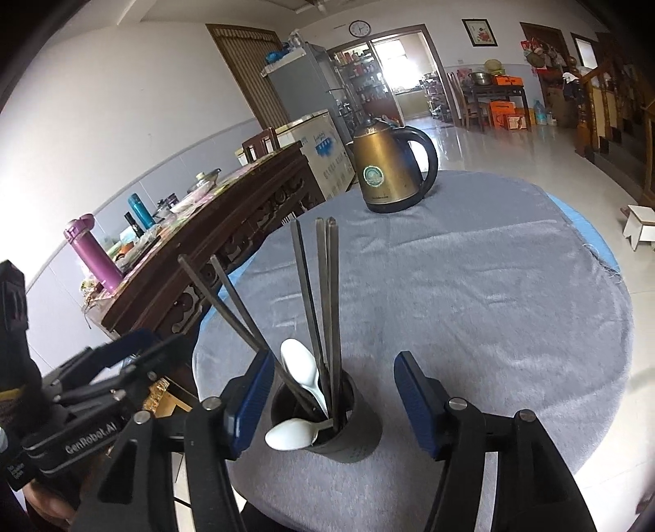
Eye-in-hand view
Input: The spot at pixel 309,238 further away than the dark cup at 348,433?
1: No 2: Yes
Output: 2
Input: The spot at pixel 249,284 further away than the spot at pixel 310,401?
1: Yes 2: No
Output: 1
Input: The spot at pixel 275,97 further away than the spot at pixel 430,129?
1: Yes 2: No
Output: 2
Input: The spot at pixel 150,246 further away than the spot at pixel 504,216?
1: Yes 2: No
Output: 1
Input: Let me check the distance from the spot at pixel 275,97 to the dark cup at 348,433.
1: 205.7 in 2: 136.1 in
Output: 2
